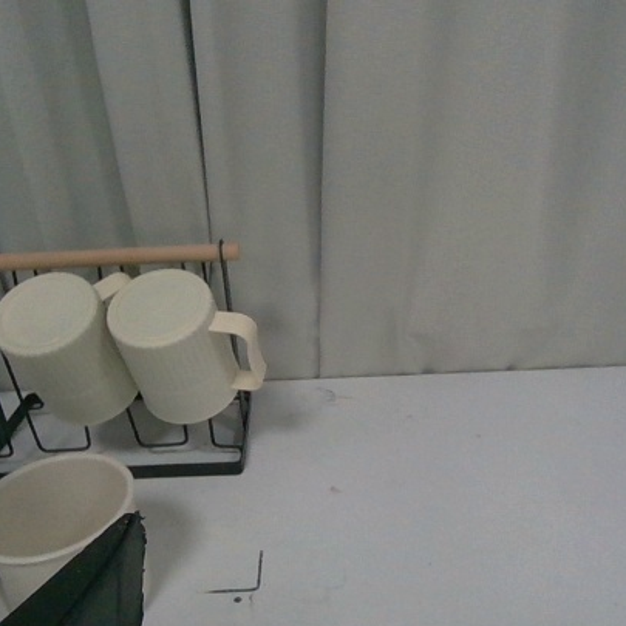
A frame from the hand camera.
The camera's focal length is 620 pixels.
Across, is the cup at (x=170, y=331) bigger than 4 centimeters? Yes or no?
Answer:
yes
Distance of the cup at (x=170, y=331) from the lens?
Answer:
The depth is 415 millimeters.
